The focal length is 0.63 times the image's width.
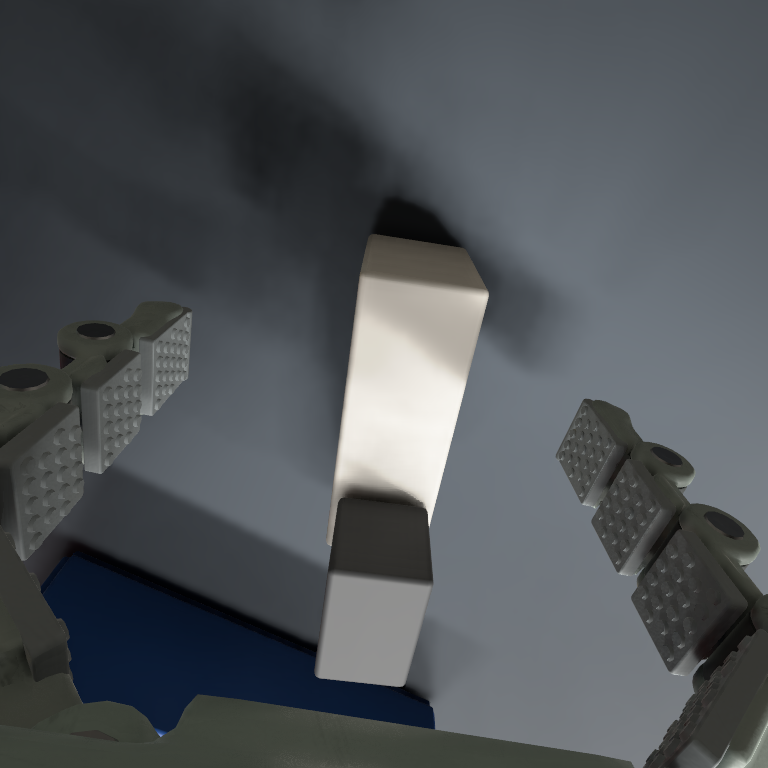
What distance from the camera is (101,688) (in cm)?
20.8

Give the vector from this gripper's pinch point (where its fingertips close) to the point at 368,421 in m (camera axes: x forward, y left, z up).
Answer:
(0.001, 0.005, -0.011)

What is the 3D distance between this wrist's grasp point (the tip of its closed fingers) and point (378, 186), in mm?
69

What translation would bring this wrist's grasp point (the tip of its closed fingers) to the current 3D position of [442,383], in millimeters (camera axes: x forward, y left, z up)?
(-5, -16, 1)

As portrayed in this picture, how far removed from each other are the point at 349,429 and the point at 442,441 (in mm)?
29

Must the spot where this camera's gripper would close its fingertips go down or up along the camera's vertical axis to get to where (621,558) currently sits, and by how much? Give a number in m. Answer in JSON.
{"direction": "down", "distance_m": 0.041}

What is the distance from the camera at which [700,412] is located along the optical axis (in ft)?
0.673

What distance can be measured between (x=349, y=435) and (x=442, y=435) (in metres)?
0.029

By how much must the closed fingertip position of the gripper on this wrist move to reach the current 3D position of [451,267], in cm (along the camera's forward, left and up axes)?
(-0.3, -1.9, 3.5)

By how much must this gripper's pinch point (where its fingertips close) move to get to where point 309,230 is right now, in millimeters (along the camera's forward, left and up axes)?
(24, 27, 54)

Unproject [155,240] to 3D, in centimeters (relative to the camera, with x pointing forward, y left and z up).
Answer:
(17.6, 8.1, 5.1)

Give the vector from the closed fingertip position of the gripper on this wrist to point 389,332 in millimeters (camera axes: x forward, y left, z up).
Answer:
(-12, -1, 15)

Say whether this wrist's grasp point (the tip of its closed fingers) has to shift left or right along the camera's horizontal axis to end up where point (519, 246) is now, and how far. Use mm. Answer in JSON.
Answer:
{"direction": "right", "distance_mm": 47}

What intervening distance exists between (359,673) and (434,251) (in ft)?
0.449

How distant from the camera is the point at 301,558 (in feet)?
0.817

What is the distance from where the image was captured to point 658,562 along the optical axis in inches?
4.14

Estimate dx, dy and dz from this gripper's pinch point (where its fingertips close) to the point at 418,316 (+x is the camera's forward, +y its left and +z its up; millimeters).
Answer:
(-15, -9, 19)

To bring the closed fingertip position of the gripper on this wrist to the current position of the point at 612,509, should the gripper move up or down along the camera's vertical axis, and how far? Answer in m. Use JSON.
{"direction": "down", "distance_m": 0.031}

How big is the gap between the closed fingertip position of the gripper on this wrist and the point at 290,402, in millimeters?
70

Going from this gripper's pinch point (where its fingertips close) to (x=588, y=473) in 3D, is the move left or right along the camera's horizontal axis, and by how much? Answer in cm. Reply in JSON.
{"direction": "right", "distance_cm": 5.6}
